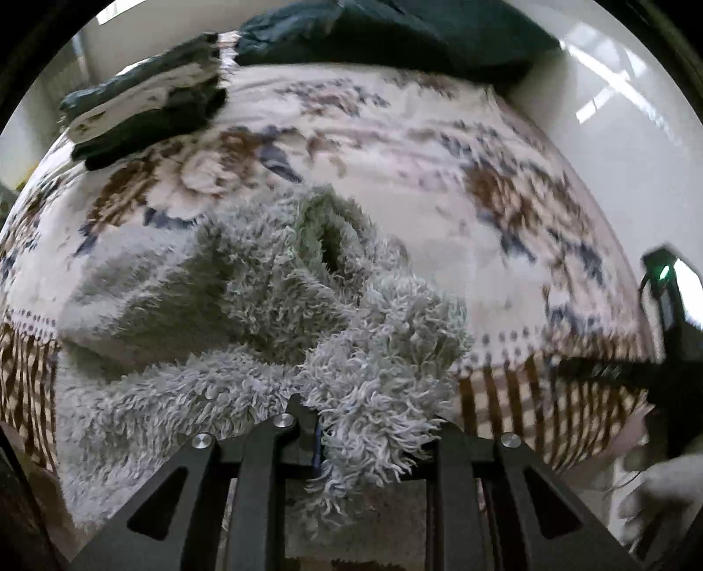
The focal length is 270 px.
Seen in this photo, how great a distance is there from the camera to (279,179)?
29.0 centimetres

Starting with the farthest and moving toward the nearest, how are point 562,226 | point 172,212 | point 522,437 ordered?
1. point 562,226
2. point 172,212
3. point 522,437

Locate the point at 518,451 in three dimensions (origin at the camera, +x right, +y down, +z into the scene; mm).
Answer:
(48, 45, 59)

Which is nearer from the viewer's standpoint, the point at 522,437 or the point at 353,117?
the point at 522,437

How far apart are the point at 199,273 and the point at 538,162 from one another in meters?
0.611

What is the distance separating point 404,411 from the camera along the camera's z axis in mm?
75

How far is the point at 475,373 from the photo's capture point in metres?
0.219

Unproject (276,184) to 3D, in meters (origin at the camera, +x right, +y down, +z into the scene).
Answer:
(-0.090, -0.131, 0.286)

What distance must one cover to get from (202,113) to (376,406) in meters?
0.507

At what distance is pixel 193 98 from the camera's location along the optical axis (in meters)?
0.298

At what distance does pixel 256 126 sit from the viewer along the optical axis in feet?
1.116

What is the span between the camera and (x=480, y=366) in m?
0.222

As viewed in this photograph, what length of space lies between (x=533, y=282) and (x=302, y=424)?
30.5cm

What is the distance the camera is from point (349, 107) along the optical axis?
1.263 ft

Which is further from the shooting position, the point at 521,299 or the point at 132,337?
the point at 521,299

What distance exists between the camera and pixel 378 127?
0.362 m

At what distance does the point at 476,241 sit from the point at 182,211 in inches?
13.49

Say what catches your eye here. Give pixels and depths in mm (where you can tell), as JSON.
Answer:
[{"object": "dark green blanket", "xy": [395, 31]}, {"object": "fluffy grey pants", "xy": [246, 307], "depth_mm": 123}, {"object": "floral bedspread", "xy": [439, 211], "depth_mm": 294}]
